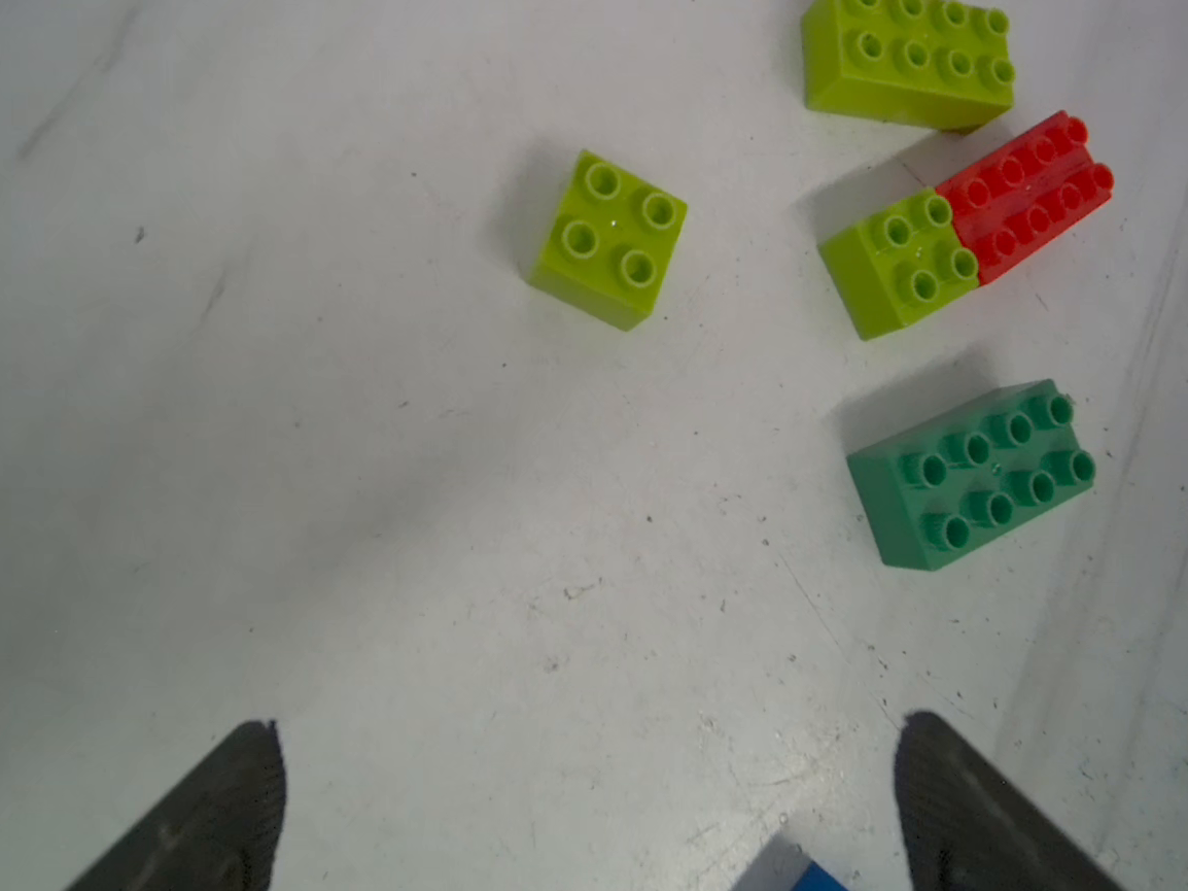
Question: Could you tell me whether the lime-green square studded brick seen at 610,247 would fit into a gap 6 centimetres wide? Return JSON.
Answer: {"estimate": true}

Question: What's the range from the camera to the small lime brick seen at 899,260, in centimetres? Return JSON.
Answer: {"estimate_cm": 19.9}

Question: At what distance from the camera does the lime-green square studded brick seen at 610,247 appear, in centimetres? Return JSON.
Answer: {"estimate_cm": 17.7}

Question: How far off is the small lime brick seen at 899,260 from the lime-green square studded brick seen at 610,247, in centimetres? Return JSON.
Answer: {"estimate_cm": 8.6}

